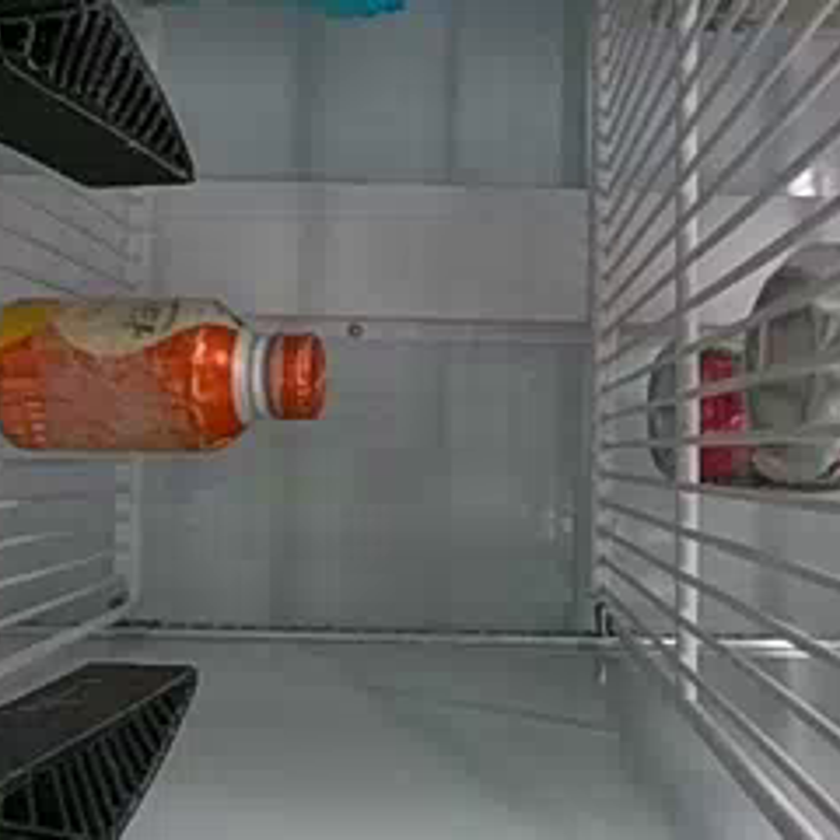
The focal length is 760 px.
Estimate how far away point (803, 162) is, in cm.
18.8
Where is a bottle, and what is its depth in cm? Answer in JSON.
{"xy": [124, 376], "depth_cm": 29.7}
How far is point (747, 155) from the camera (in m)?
0.223
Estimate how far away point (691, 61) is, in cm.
29.8
